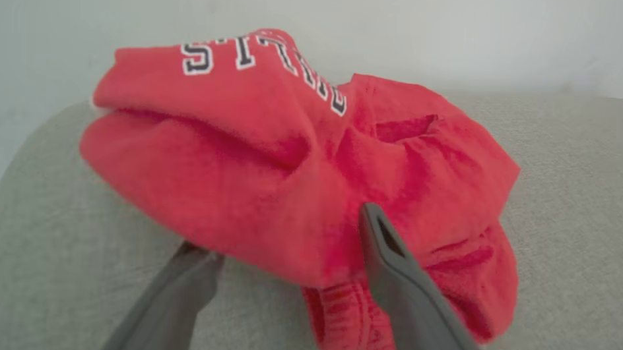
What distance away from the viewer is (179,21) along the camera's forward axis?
30.6 cm

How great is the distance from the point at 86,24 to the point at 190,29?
0.091m

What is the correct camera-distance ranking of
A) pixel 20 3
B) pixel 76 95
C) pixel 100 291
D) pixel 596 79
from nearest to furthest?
pixel 100 291 → pixel 20 3 → pixel 76 95 → pixel 596 79

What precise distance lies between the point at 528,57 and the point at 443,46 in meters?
0.153

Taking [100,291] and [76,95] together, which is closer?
[100,291]

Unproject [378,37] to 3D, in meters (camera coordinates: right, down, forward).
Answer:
(0.076, -0.159, 0.381)

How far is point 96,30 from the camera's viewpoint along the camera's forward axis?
289mm

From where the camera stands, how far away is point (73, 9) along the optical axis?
0.887ft

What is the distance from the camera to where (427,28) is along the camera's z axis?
0.389 meters

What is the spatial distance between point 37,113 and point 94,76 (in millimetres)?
80

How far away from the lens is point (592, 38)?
471 mm

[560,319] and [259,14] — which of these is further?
[259,14]

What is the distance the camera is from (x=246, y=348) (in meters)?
0.112

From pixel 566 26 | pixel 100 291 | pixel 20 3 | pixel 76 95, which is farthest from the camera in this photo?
pixel 566 26

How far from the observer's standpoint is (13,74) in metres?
0.293

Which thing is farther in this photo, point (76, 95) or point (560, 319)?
point (76, 95)

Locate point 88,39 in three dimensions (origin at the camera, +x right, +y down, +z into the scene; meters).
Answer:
(-0.209, -0.127, 0.292)

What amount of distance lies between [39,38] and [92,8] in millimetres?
59

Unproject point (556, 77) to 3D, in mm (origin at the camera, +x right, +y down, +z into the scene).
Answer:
(387, -155, 519)

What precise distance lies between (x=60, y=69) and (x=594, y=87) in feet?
2.601

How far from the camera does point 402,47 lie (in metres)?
0.400

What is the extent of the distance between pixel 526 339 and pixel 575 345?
21mm

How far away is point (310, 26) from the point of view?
1.142ft
